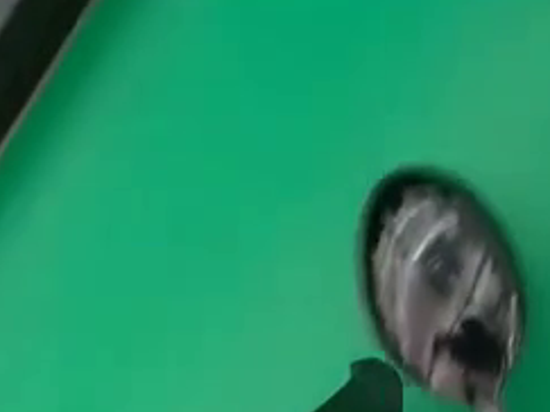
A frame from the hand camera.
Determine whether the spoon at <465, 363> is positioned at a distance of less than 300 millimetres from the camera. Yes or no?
yes
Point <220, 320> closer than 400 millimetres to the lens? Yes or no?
yes
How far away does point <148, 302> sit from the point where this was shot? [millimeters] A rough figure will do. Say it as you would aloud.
one hundred eighty-eight millimetres
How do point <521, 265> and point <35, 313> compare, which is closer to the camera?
point <521, 265>
